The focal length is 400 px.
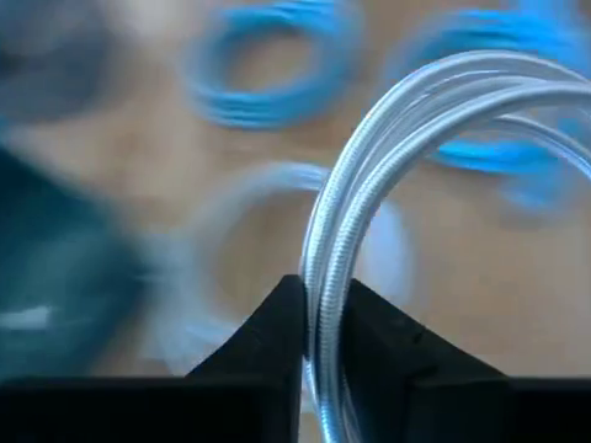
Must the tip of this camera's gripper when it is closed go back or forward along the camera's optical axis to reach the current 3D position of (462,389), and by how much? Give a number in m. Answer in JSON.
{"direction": "back", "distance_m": 0.066}

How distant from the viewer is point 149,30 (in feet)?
1.34

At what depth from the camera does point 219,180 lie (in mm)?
314

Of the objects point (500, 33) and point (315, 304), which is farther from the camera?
point (500, 33)

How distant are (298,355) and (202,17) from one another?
0.44 m

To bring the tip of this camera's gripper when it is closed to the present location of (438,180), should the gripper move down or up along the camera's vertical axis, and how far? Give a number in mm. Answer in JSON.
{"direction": "up", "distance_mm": 48}

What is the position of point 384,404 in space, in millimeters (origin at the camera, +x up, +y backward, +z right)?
(-31, -68, 15)

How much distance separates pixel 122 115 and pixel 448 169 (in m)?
0.30

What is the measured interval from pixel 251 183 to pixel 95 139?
17.9 cm

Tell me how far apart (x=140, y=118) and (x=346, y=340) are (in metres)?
0.35

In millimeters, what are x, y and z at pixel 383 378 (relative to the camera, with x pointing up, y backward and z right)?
(-27, -68, 15)

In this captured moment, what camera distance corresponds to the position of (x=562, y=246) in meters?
0.23

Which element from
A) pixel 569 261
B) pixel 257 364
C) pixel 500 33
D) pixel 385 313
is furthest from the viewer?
pixel 500 33

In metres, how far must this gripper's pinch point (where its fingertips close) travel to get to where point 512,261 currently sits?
0.17

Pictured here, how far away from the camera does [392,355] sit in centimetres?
6.5

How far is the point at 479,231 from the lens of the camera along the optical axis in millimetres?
242

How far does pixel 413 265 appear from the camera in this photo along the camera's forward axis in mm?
242

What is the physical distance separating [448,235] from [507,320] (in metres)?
0.06

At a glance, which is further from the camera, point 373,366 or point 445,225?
point 445,225

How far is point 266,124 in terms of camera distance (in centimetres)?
33.2

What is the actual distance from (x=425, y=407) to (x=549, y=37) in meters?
0.34

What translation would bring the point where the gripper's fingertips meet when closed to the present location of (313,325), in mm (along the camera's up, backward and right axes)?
(-4, 17, -3)

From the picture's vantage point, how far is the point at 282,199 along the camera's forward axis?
0.29 m

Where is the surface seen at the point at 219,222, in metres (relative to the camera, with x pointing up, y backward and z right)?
(0.000, -0.294, -0.056)

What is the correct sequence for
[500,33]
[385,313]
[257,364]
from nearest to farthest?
[257,364] < [385,313] < [500,33]

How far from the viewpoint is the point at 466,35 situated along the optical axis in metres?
0.32

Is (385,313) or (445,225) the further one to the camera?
(445,225)
